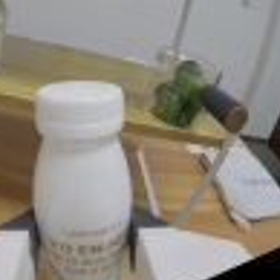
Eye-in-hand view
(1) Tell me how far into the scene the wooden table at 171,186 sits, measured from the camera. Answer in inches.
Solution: 16.3 inches
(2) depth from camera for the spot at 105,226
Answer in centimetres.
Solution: 10.4 centimetres
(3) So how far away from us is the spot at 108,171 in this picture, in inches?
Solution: 4.0 inches
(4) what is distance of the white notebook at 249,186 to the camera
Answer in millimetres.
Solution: 449 millimetres
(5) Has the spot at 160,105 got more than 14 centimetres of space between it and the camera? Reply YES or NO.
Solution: YES
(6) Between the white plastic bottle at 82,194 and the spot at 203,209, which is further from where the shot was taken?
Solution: the spot at 203,209
